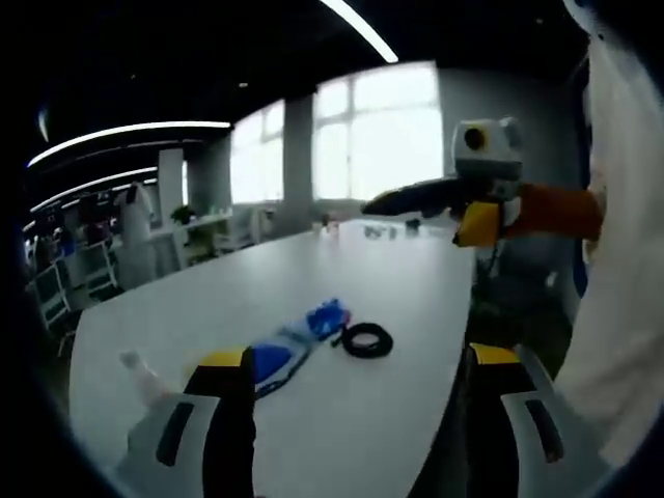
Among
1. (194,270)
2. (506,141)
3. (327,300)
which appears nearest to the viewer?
(506,141)

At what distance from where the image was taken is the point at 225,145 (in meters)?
3.755

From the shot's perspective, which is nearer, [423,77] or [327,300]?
[327,300]

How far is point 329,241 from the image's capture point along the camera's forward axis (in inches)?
52.61

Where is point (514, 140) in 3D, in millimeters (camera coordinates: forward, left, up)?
(159, -165, 120)

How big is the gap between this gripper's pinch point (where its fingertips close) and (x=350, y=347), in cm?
34.1

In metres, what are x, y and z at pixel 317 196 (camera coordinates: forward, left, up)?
(2.970, 0.498, 0.836)

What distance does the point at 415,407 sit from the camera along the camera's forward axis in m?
0.290

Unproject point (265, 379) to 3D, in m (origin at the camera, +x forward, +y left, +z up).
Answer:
(0.337, 0.163, -0.225)

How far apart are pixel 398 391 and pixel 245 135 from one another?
14.996 ft

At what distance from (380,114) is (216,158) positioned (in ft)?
12.991

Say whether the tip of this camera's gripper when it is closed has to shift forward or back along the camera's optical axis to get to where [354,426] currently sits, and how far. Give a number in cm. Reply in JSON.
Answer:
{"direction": "forward", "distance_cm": 13.6}

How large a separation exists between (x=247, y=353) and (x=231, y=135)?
16.495 feet

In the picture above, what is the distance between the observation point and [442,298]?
2.102ft

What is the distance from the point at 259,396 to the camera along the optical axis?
0.984ft

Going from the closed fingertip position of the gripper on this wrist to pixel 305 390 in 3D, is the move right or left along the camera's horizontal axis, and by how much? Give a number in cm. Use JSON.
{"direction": "left", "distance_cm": 8.2}

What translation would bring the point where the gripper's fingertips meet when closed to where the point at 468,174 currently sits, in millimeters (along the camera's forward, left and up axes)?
(88, -132, 143)

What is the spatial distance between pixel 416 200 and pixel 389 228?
4.886ft

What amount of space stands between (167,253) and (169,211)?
4.448 m

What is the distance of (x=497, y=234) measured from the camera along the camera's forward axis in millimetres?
168

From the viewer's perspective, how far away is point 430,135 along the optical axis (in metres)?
2.030

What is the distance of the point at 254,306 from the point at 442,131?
2.350 meters

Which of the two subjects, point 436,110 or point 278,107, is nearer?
point 436,110

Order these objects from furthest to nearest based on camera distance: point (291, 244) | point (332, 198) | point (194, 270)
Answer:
point (332, 198) → point (291, 244) → point (194, 270)

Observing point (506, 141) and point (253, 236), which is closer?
point (506, 141)

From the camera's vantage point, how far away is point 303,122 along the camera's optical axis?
2747 mm

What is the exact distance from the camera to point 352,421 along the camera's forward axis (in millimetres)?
270
